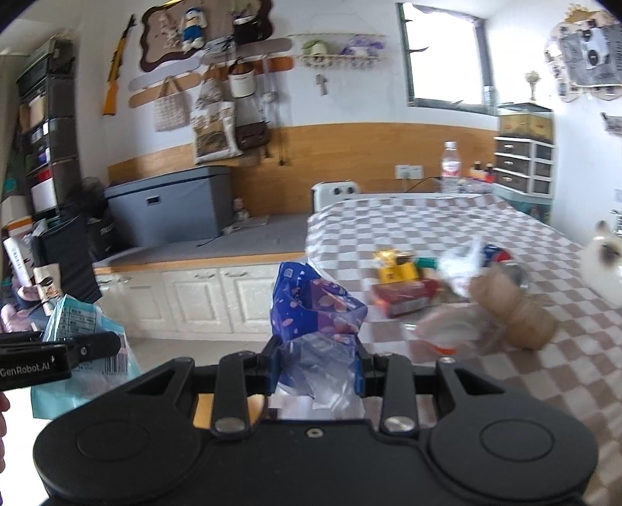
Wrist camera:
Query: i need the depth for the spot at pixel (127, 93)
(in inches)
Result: 55.8 inches
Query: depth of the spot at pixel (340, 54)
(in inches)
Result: 52.6 inches
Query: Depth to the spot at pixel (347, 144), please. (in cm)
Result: 158.7 centimetres
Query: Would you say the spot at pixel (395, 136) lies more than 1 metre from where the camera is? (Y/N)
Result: Y
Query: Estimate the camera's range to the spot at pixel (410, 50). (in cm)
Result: 137.1 centimetres
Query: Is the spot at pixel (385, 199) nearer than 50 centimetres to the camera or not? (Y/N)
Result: N
